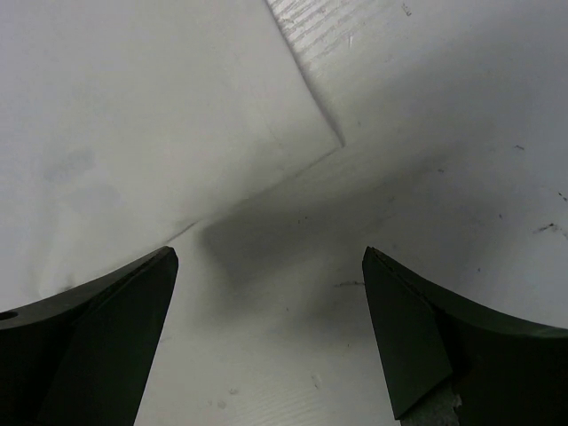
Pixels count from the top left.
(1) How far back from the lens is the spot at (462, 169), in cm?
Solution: 13.5 centimeters
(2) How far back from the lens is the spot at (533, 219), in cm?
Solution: 13.9 centimeters
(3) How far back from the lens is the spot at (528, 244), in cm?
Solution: 14.3 centimeters
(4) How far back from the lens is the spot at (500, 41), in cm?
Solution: 11.7 centimeters
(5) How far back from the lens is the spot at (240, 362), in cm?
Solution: 19.1 centimeters
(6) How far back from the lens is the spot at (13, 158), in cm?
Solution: 16.1 centimeters
